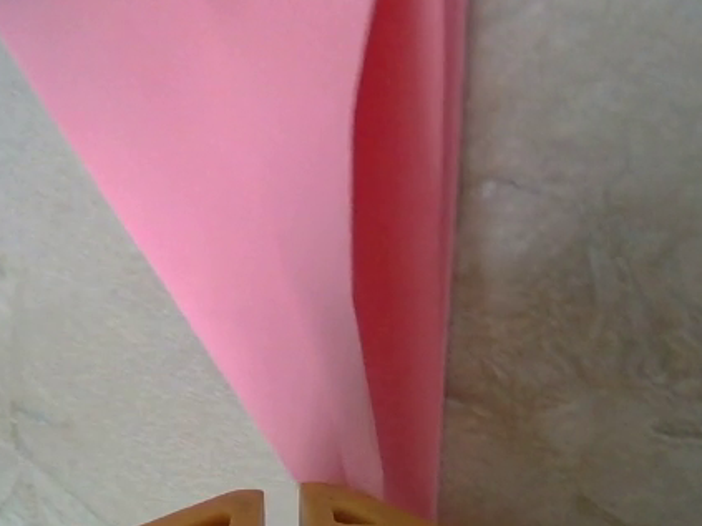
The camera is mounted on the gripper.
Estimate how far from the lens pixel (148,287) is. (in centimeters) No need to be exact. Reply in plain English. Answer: The depth is 12 centimeters.
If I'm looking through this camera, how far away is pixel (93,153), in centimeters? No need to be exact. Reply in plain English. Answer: 11 centimeters.
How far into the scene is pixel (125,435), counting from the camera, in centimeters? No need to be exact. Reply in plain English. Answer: It's 14 centimeters away.
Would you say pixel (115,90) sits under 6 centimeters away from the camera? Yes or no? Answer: no
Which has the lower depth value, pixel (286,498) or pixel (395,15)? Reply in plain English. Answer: Pixel (395,15), I think.
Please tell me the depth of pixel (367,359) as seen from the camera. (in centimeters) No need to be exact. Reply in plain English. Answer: Around 9 centimeters.
